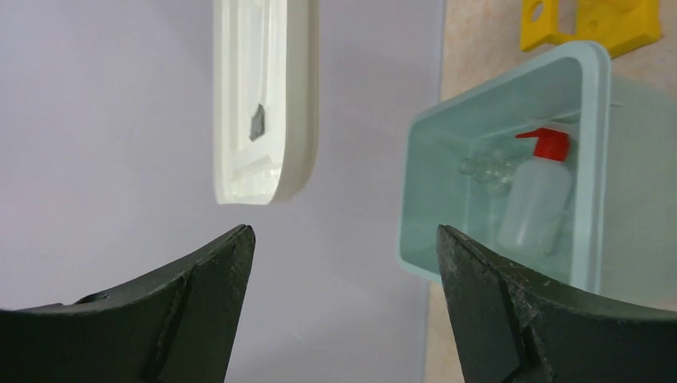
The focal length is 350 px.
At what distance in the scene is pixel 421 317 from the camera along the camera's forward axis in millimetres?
689

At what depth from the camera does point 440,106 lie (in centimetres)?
42.4

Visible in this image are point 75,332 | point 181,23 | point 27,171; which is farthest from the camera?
point 181,23

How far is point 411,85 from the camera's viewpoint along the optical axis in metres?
0.724

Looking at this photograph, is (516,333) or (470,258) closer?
(516,333)

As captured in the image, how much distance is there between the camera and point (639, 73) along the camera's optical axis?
13.24 inches

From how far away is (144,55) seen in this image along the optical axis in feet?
1.808

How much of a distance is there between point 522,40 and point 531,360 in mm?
390

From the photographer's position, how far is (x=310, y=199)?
0.647 m

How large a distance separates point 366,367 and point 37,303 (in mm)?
542

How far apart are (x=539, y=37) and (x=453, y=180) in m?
0.220

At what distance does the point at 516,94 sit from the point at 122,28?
0.585 m

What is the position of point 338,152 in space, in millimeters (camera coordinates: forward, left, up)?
(669, 10, 76)

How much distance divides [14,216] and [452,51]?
0.761 meters

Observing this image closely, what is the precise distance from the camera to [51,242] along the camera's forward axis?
501 millimetres

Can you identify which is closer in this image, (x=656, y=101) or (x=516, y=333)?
(x=516, y=333)

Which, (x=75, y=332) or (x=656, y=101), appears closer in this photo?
(x=75, y=332)

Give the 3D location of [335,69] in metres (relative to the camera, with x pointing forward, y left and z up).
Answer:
(0.678, 0.017, 0.241)

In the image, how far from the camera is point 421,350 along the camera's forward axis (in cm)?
68.5

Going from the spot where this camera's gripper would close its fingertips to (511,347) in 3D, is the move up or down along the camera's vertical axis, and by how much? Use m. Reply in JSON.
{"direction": "down", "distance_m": 0.018}

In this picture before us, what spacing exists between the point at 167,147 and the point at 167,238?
0.147 meters

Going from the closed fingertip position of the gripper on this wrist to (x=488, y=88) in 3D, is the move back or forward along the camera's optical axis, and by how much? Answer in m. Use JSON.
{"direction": "forward", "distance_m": 0.190}

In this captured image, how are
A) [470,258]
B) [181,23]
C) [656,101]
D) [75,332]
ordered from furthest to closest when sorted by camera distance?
1. [181,23]
2. [656,101]
3. [470,258]
4. [75,332]

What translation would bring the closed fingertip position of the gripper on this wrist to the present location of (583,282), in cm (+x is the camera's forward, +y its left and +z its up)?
(7.1, -15.4, -4.0)

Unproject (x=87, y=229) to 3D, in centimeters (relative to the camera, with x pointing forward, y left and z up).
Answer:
(51.6, 38.9, -5.7)

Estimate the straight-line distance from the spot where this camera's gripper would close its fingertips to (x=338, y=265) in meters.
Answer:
0.521

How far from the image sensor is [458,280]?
0.396ft
